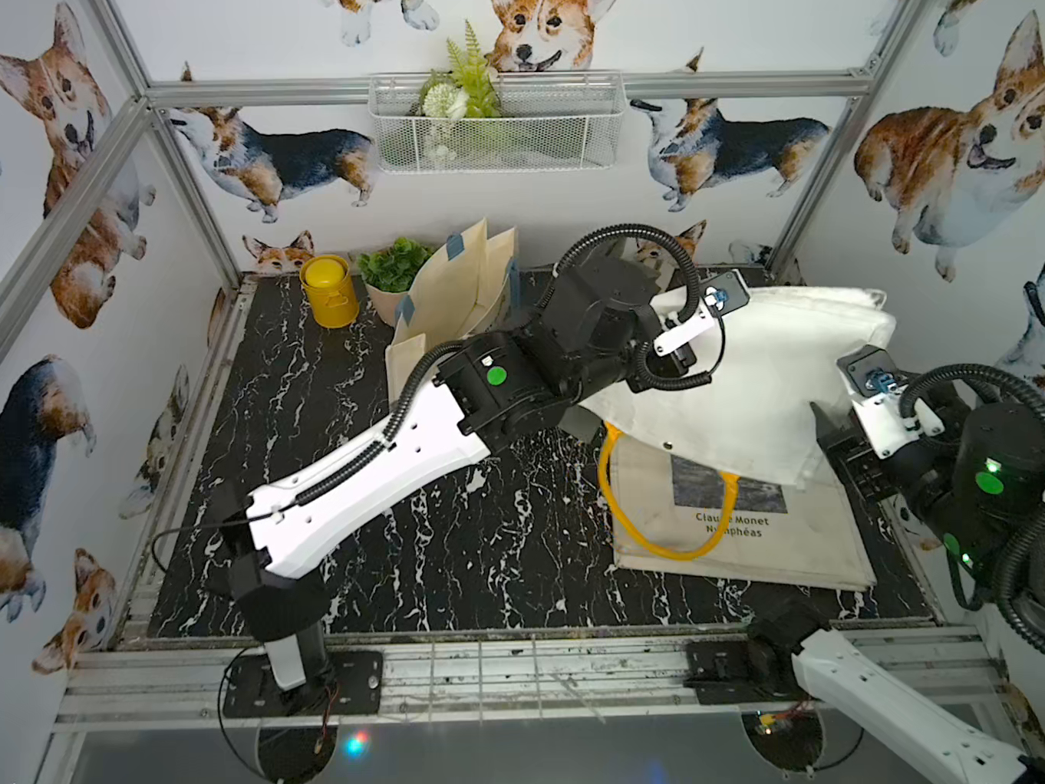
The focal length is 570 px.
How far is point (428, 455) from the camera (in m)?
0.419
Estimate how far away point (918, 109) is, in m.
0.885
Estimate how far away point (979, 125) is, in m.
0.782
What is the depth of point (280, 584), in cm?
41.5
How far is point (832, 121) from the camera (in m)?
1.028
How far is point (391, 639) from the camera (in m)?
0.804
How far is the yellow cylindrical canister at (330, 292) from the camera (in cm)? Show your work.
Physical size ≈ 15.0 cm
Edge pixels: (321, 255), (338, 329)
Apparent size = √((338 − 321)² + (329 − 255)²) = 76 px
Depth = focal length × physical size ÷ apparent size = 570 × 15.0 ÷ 76 = 112.5 cm
